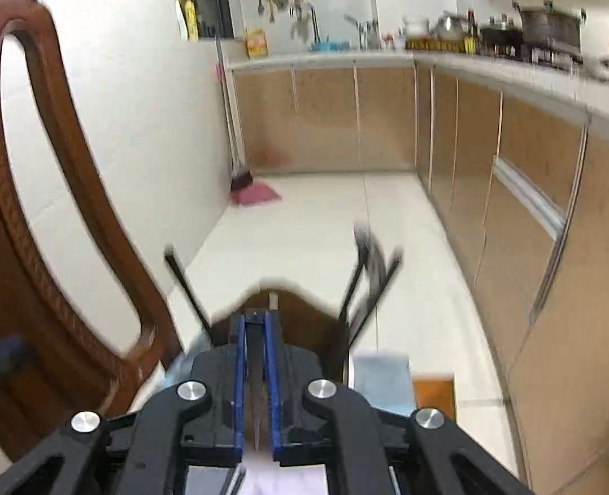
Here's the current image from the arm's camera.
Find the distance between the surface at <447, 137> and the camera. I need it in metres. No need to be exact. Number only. 1.4
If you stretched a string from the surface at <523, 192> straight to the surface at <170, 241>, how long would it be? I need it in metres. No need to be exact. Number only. 1.2
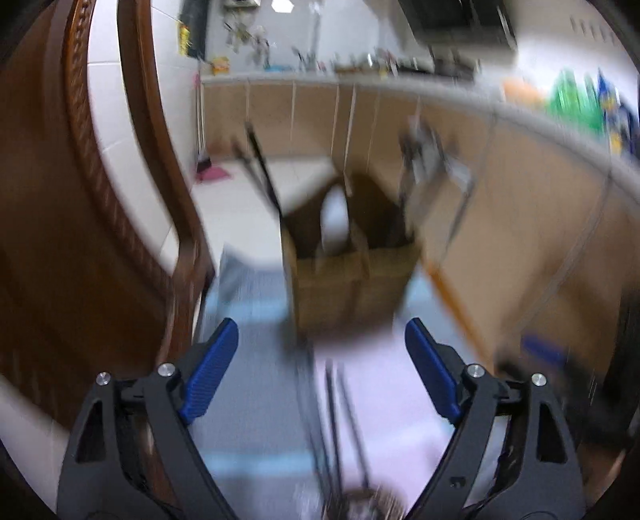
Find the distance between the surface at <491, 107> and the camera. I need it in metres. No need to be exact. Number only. 0.5
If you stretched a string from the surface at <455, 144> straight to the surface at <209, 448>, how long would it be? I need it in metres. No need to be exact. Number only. 1.0
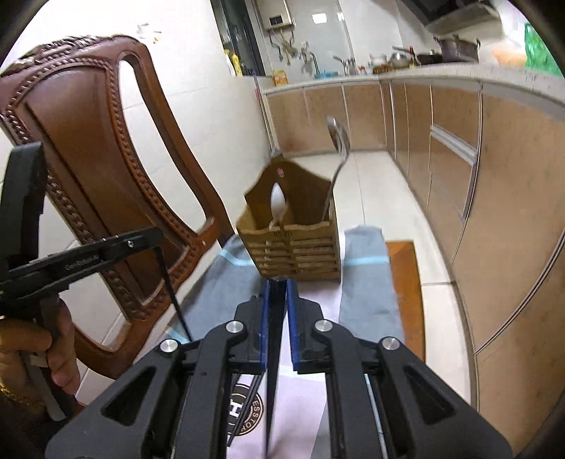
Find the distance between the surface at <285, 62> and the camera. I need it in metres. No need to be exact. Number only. 2.0
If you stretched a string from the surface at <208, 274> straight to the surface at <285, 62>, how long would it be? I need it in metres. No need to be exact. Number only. 2.6
